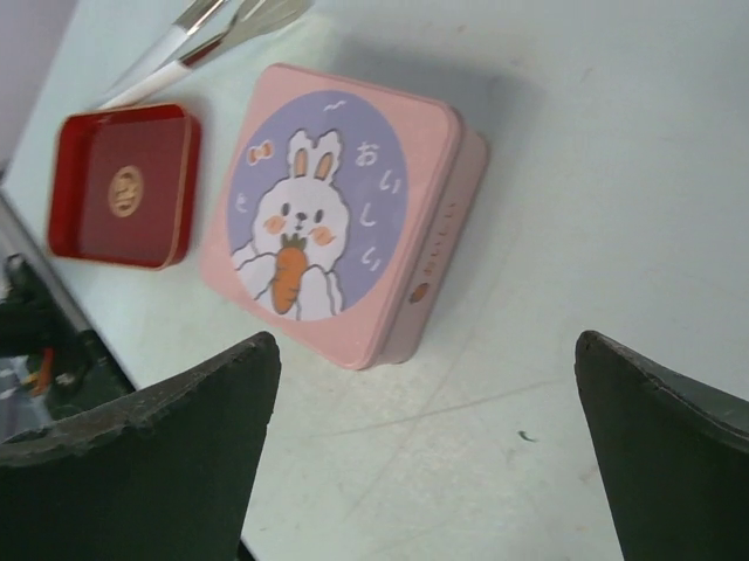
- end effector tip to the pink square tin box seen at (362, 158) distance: 20.7 cm
